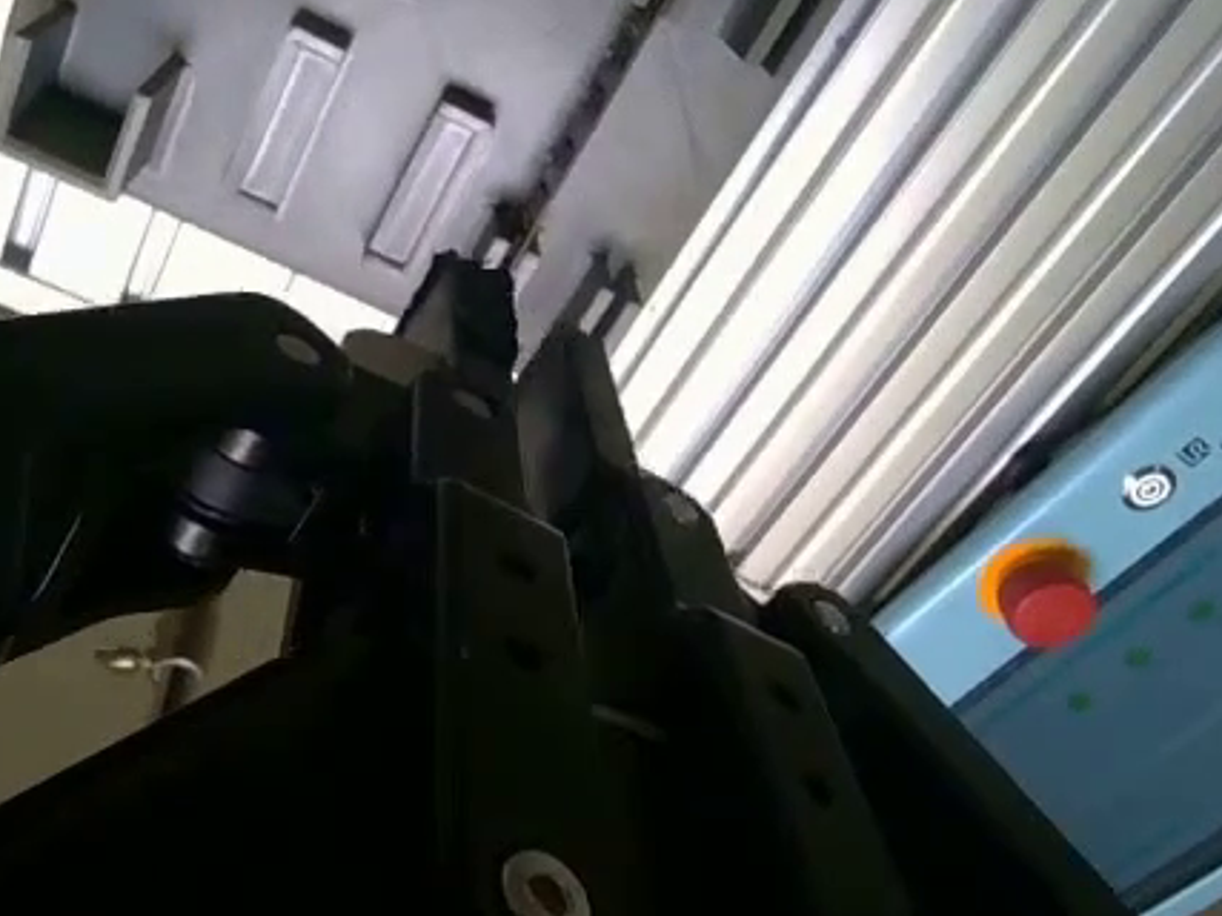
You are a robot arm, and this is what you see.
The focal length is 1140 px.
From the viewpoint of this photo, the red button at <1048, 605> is 37cm away.
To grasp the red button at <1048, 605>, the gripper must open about 3cm.
